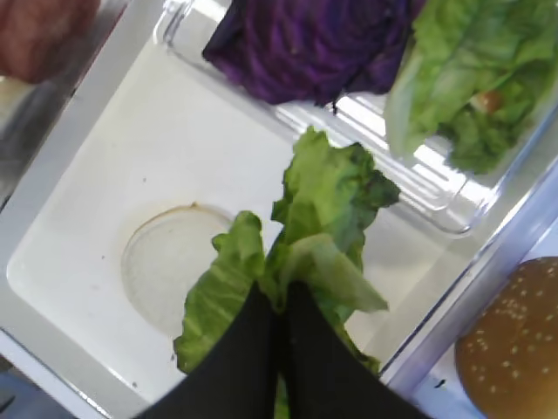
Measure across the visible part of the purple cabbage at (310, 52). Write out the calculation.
Physical size ~ 11.9 cm
Edges: (203, 52), (403, 52)
Size in pixels = 403 - 203 = 200 px
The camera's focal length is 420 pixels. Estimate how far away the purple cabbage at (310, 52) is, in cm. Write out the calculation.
Depth = focal length * physical size / size in pixels = 420 * 11.9 / 200 = 25.0 cm
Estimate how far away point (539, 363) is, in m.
0.183
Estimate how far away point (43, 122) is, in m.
0.293
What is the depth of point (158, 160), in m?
0.288
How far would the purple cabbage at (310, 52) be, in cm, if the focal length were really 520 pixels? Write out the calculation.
Depth = focal length * physical size / size in pixels = 520 * 11.9 / 200 = 30.9 cm
